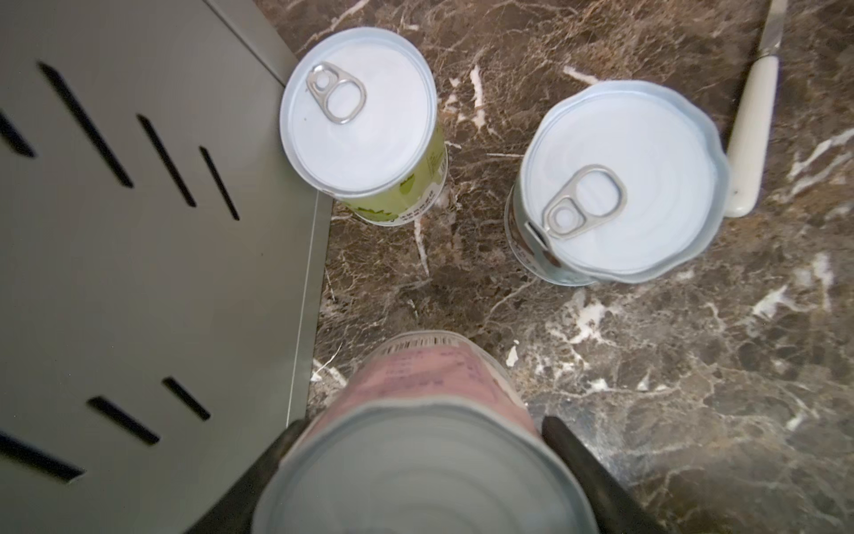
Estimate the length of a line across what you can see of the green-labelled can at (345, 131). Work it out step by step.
Actual span ≈ 7.3 cm
Opposite edges: (281, 143), (437, 116)
Span in the image = √((437 − 281)² + (143 − 116)²) = 158 px
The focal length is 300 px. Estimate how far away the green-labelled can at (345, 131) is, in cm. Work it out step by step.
Depth = focal length × actual span ÷ span in the image = 300 × 7.3 ÷ 158 = 13.9 cm
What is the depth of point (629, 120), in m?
0.117
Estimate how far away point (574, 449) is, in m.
0.076
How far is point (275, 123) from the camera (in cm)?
14.3
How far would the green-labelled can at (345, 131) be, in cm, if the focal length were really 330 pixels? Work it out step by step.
Depth = focal length × actual span ÷ span in the image = 330 × 7.3 ÷ 158 = 15.2 cm
